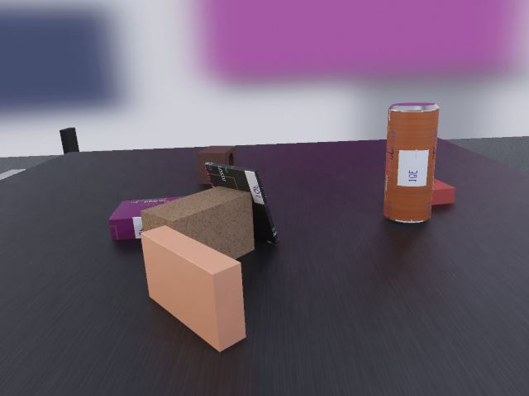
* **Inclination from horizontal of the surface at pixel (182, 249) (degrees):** 1
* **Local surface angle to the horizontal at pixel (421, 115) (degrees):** 89
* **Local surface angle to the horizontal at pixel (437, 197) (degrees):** 90
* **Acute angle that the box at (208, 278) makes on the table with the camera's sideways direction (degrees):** 48
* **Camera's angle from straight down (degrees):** 73
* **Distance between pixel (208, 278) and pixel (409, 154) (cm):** 28.3
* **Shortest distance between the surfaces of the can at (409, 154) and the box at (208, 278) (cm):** 25.5
